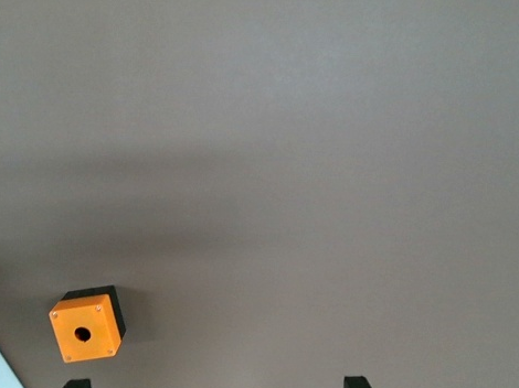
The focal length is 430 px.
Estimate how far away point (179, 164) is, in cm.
56.6
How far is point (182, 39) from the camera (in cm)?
52.1
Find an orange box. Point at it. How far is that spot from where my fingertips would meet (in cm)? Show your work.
Where the fingertips would meet: at (218, 384), depth ≈ 16.4 cm
Orange box: at (85, 320), depth ≈ 56.1 cm
Ahead = object depth − fingertip depth = 56.1 − 16.4 = 39.7 cm
Right of the fingertips ≈ -20.2 cm
Down from the fingertips ≈ 6.1 cm
Straight-line distance = √(ahead² + right² + down²) = √(39.7² + (-20.2)² + 6.1²) = 45.0 cm
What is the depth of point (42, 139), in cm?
55.2
